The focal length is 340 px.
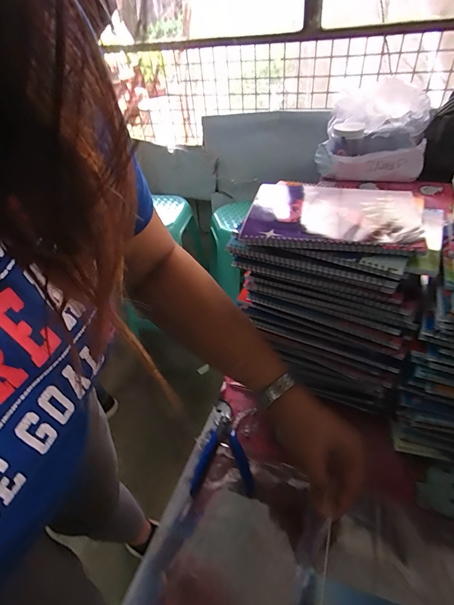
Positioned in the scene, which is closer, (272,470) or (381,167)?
(272,470)

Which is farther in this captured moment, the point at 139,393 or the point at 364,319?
the point at 139,393

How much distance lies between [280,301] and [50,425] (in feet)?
1.005

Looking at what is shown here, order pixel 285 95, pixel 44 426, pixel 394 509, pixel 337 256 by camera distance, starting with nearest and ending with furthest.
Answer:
pixel 44 426
pixel 337 256
pixel 394 509
pixel 285 95

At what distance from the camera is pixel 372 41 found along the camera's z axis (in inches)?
44.69

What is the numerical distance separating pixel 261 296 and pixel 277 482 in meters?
0.255

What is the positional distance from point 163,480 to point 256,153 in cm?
130.1

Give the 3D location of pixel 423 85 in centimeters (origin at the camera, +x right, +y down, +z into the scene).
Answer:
(73.9, -81.4, 127.0)

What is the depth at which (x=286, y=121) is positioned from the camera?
128.3cm

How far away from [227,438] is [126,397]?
1.018 m

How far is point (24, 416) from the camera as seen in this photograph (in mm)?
213

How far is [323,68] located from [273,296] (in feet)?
3.806

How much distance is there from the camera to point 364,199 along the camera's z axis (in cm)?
44.2

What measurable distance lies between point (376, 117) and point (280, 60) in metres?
0.449

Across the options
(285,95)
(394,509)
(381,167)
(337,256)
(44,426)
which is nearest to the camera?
(44,426)

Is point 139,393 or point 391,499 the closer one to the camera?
point 391,499

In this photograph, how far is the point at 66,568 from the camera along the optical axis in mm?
572

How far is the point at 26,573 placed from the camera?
0.428 meters

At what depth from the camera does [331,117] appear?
1178 millimetres

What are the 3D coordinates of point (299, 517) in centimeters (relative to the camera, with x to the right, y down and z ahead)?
(9.4, 27.9, 44.5)

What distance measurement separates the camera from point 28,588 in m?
0.441

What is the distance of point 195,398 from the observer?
55.97 inches

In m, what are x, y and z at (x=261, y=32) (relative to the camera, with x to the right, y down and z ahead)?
(0.124, -0.965, 1.193)
